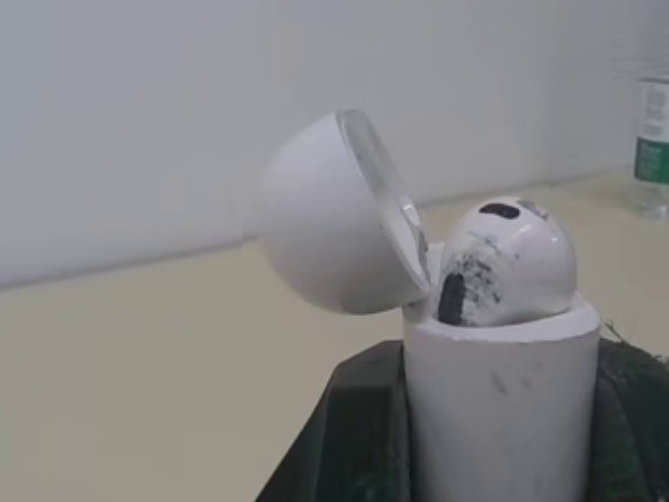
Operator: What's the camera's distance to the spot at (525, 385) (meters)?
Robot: 0.071
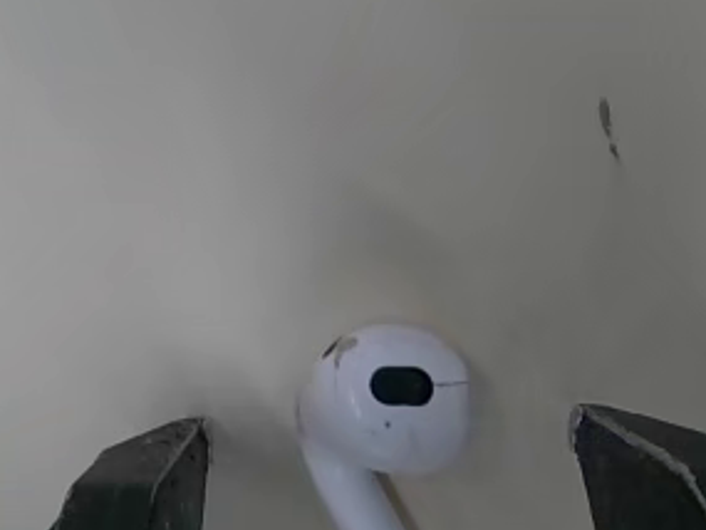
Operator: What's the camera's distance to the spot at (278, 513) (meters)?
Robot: 0.106
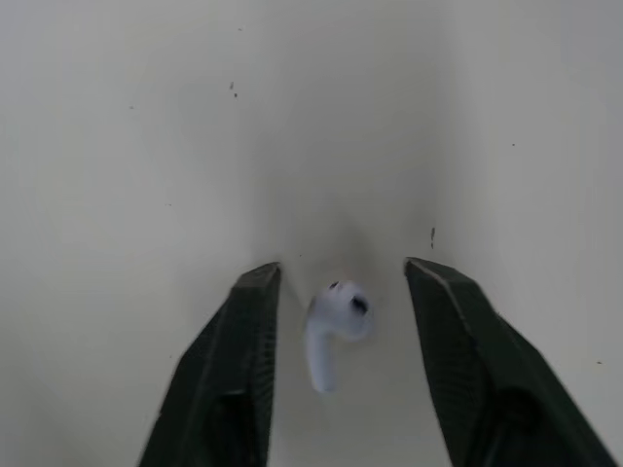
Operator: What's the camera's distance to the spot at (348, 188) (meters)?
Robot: 0.100
